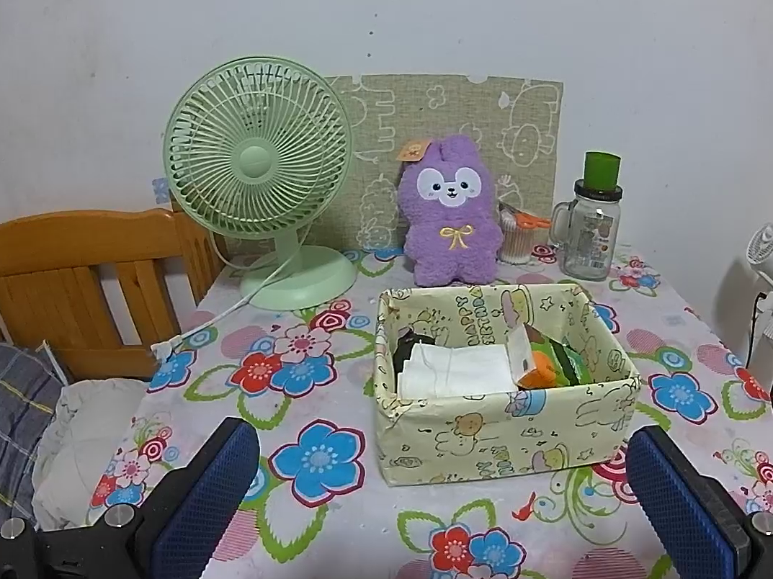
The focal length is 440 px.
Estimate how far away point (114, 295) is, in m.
0.699
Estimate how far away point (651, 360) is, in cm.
47.3
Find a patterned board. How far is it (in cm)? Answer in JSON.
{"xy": [507, 131], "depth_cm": 65.9}
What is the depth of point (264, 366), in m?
0.462
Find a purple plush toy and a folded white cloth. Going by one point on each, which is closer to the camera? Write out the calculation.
Purple plush toy: at (451, 221), depth ≈ 59.6 cm
Folded white cloth: at (457, 372), depth ≈ 32.3 cm
Comparison: 32.3 < 59.6
Answer: folded white cloth
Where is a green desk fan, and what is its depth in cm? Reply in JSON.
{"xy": [262, 167], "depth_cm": 42.5}
